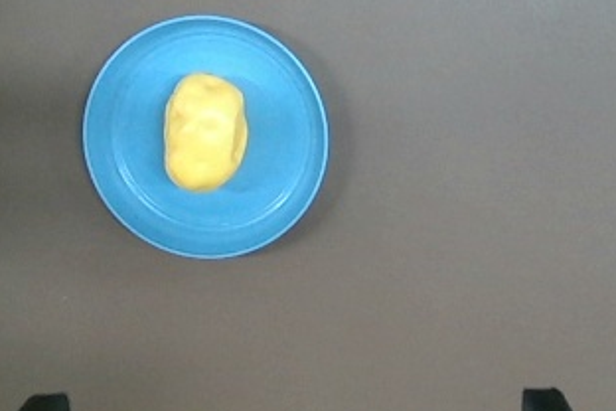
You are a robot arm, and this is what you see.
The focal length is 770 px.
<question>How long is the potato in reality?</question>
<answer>3.6 in</answer>
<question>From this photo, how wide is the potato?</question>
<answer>2.5 in</answer>
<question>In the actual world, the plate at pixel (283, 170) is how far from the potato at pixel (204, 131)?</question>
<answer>3.2 in</answer>
